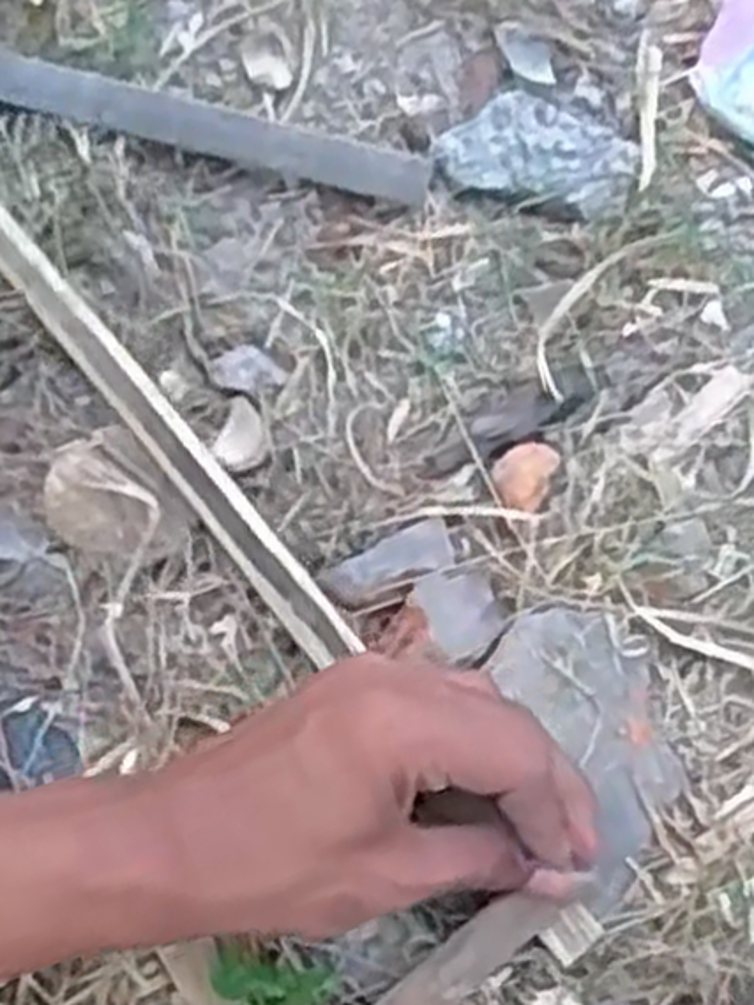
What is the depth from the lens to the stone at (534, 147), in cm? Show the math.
Edges: (440, 135), (634, 182)
Actual span across the line of sight ≈ 7.7 cm
Span in the image = sqrt((634 - 440)^2 + (182 - 135)^2) = 200 px
Focal length ≈ 1370 px
Distance = focal length * actual span / span in the image = 1370 * 7.7 / 200 = 52.7 cm
